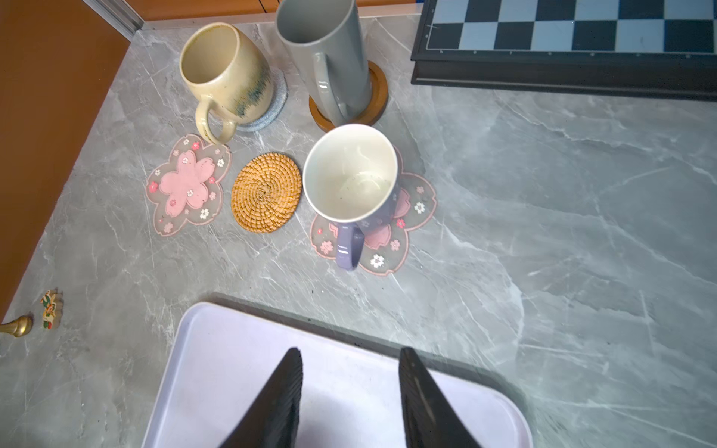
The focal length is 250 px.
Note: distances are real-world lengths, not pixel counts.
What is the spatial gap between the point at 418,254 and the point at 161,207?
1.253 feet

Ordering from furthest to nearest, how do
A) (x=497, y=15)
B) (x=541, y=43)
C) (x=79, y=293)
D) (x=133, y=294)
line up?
(x=79, y=293) → (x=133, y=294) → (x=497, y=15) → (x=541, y=43)

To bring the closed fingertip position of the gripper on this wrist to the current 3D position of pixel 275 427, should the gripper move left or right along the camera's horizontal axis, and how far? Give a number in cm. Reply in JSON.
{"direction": "left", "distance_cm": 2.0}

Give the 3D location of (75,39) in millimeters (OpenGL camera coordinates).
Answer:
(-523, 317, -476)

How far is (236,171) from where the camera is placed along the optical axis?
368 millimetres

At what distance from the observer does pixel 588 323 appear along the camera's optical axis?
0.742 ft

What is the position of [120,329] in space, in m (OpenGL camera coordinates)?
(-0.322, -0.144, -0.350)

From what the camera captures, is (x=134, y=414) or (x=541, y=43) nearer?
(x=541, y=43)

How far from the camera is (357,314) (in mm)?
277

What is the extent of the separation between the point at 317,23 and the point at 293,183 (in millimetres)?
167

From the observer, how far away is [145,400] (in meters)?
0.314

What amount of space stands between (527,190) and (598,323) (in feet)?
0.417

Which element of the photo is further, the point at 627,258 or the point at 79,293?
the point at 79,293

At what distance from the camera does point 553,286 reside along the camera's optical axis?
0.785ft

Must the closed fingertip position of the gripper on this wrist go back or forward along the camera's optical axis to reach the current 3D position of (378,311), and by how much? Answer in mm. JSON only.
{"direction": "forward", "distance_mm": 177}

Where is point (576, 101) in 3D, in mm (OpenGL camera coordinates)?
(247, 119, -275)

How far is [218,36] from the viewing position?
311 millimetres

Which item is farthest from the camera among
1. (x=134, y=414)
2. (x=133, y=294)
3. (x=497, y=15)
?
(x=133, y=294)

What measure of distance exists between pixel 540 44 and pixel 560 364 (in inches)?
11.54

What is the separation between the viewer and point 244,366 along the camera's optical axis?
29.1 centimetres

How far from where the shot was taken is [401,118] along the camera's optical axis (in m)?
0.323

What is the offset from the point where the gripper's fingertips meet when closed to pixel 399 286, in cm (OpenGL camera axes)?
(5.3, -1.8, -17.8)

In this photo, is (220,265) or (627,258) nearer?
(627,258)

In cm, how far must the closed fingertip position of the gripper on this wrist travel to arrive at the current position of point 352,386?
19.7

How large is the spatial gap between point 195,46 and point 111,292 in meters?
0.346

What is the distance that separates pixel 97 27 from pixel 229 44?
17.26 inches

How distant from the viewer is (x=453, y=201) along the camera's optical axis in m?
0.281
